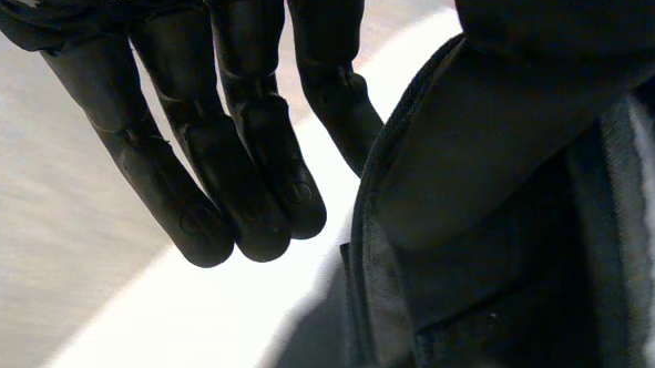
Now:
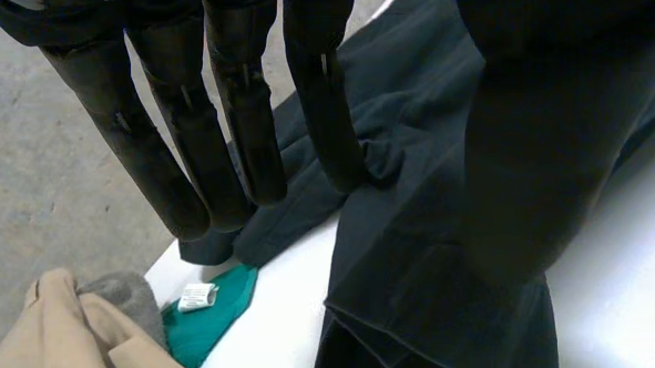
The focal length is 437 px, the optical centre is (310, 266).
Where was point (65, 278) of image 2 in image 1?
out of view
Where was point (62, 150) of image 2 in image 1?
out of view
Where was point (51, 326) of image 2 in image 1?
out of view
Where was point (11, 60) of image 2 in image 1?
out of view
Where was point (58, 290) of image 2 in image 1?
out of view
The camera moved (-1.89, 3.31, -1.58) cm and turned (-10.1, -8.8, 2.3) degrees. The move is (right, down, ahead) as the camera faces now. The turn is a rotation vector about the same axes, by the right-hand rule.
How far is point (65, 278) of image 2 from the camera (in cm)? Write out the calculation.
In image 1: out of view, so can't triangulate
Estimated depth ≈ 37.5 cm
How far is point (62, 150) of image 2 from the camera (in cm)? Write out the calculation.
In image 1: out of view, so can't triangulate
Estimated depth ≈ 56.8 cm
